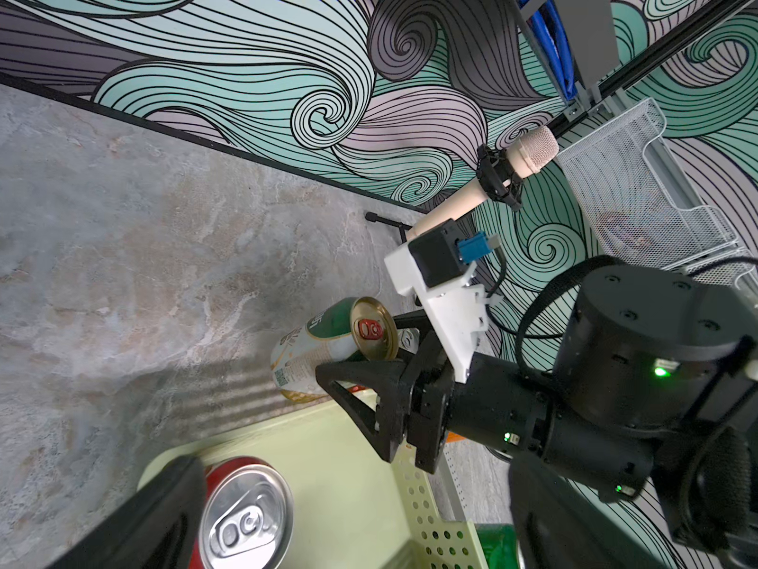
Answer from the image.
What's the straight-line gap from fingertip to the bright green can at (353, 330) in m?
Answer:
Something like 0.159 meters.
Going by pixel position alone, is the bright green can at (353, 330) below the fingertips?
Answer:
No.
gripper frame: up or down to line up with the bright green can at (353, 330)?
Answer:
Move the gripper down.
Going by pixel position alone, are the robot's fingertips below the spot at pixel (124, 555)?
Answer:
No.
